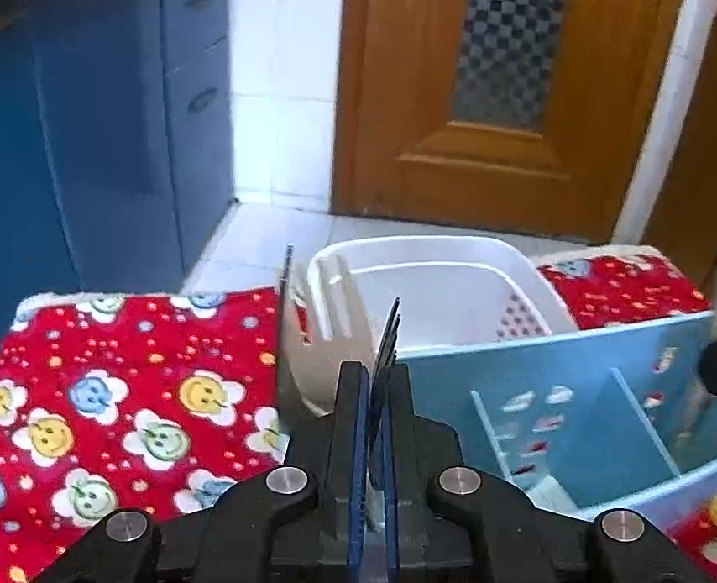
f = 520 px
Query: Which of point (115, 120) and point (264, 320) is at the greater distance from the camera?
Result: Point (115, 120)
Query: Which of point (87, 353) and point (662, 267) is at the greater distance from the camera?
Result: Point (662, 267)
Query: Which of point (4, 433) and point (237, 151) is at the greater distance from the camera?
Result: Point (237, 151)
